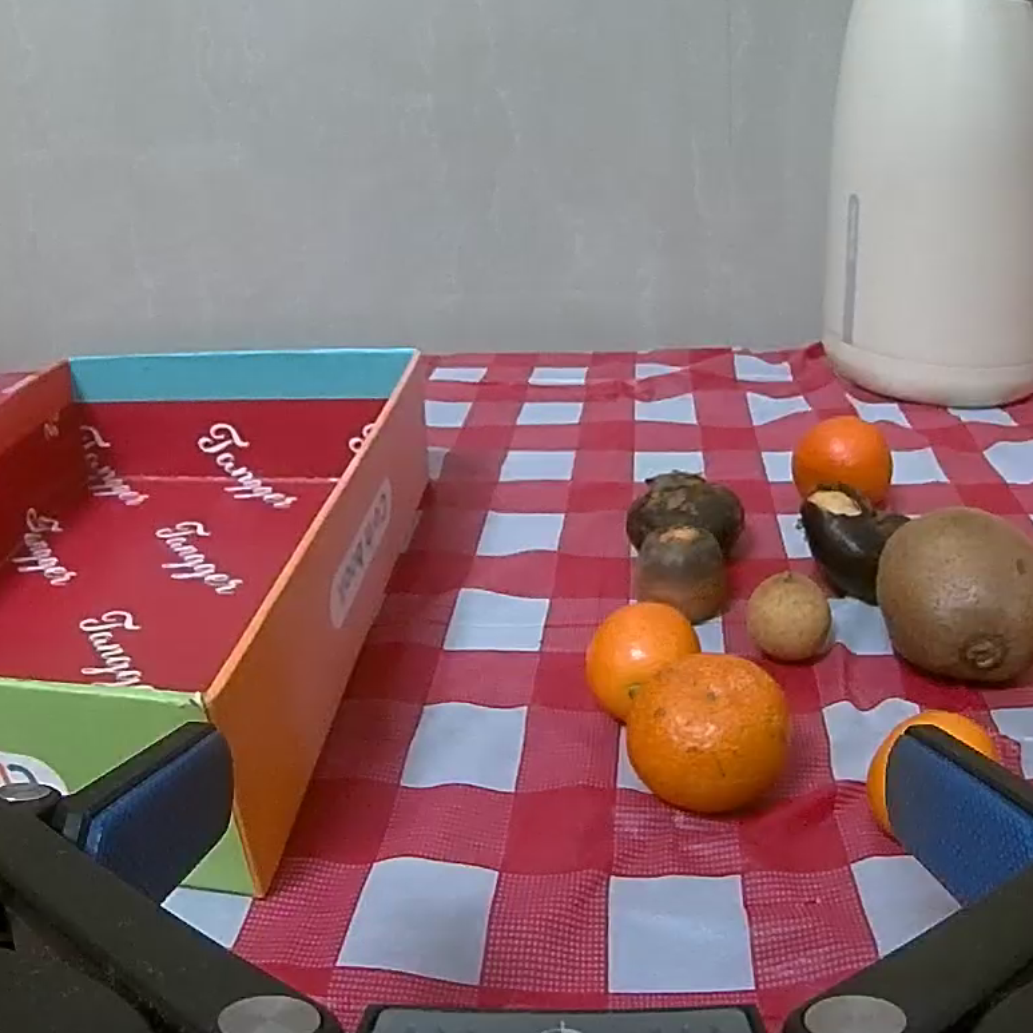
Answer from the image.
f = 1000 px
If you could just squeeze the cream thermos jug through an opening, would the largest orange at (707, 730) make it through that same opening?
Yes
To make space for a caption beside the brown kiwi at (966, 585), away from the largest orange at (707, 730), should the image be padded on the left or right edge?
Right
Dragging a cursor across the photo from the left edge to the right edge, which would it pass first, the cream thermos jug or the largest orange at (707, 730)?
The largest orange
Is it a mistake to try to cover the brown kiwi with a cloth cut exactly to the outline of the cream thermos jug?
No
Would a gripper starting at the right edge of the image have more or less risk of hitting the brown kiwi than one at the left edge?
More
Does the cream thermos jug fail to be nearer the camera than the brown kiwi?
Yes
